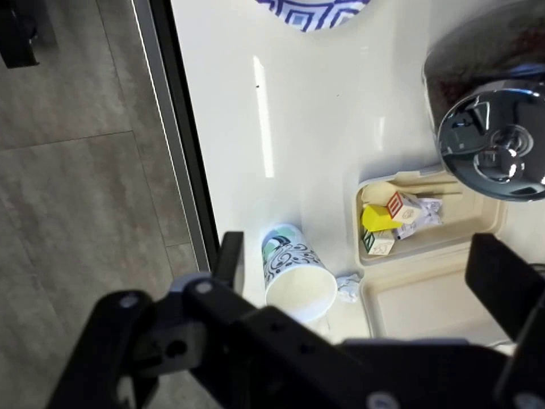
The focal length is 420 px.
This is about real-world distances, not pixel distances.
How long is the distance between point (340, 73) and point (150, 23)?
0.224 metres

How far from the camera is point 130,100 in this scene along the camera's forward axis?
1.310m

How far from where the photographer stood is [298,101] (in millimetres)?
489

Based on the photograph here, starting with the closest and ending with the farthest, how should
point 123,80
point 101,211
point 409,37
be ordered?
point 409,37 → point 123,80 → point 101,211

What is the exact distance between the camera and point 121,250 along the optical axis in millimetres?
1545

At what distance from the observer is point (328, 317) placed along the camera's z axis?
0.675 meters

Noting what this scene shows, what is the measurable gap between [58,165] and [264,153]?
108.0cm

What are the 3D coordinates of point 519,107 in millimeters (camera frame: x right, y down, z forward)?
(212, -84, 355)

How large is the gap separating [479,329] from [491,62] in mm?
417

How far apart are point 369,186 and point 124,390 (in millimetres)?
493

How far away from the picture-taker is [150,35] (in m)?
0.478

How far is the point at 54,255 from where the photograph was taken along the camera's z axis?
4.914ft

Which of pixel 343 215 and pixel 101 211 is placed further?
pixel 101 211

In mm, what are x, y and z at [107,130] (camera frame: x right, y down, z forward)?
(-528, -235, 1337)

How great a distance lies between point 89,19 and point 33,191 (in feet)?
1.906

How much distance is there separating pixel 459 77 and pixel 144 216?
4.223ft

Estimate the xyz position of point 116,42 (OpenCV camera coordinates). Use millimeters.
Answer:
(-456, -474, 1228)

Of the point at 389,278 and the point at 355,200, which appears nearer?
the point at 355,200

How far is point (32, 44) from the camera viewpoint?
1.184 meters

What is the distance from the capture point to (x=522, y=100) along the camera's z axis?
0.350m

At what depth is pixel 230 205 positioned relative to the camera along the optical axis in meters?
0.543

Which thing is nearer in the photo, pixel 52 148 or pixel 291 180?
pixel 291 180

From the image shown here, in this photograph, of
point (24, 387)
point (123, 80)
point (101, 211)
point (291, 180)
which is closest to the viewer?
point (291, 180)
